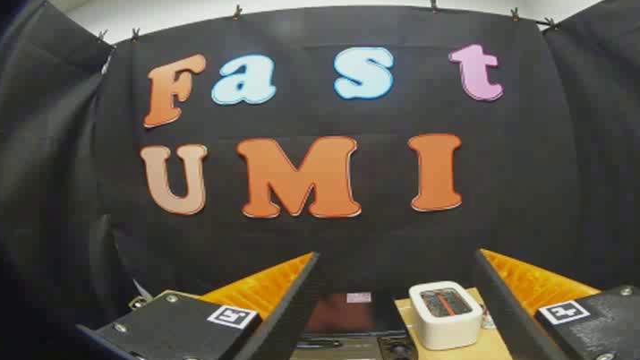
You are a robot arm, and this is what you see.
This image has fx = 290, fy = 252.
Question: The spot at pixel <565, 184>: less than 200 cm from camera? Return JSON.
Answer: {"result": true}

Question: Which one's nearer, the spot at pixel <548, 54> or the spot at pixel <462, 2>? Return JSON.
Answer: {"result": "spot at pixel <548, 54>"}

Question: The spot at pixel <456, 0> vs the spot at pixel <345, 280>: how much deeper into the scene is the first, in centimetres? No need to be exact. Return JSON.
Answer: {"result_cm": 51}

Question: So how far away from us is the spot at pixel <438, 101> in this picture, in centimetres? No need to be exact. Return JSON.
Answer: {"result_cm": 81}

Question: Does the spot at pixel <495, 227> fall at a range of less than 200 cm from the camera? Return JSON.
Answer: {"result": true}

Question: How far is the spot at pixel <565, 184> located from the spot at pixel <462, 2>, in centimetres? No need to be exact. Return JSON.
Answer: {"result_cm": 142}

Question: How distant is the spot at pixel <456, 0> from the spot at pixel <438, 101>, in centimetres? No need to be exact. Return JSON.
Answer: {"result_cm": 120}

